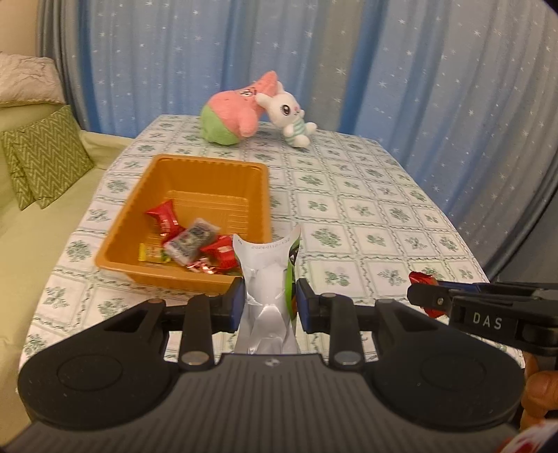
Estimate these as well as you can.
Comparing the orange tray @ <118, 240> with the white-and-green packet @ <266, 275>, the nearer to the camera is the white-and-green packet.
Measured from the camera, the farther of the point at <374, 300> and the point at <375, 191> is the point at <375, 191>.
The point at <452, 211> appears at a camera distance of 43.3 in.
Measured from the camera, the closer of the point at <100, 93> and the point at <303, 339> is the point at <303, 339>.
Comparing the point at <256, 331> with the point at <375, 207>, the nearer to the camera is the point at <256, 331>.
